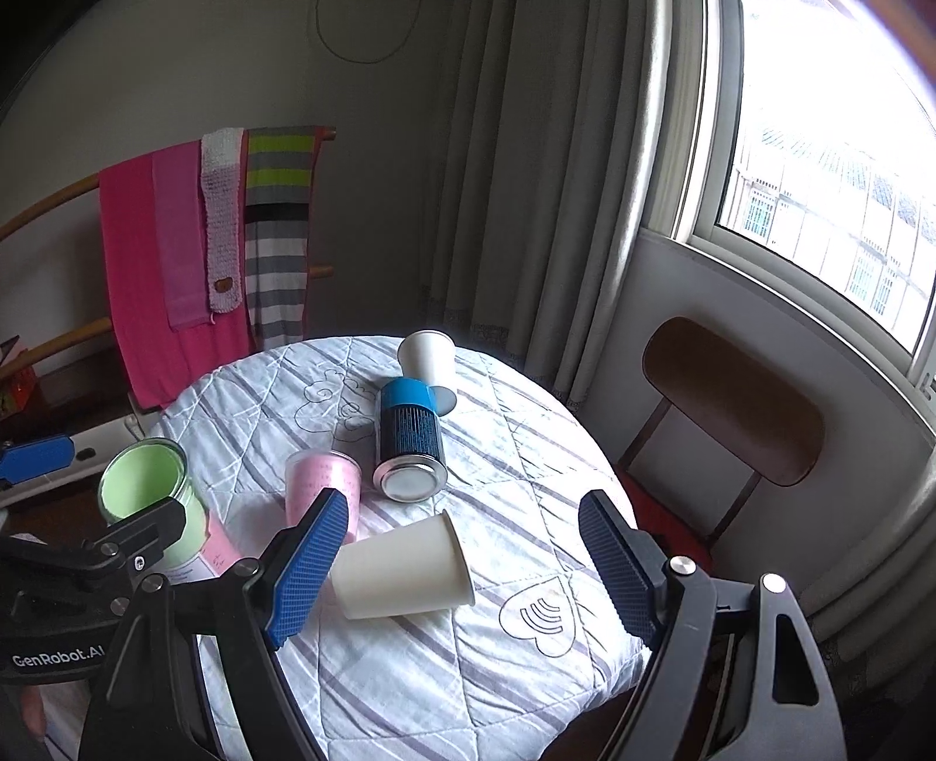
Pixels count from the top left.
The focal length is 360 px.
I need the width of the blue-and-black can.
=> approximately 57 mm
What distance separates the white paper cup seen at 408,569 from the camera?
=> approximately 201 mm
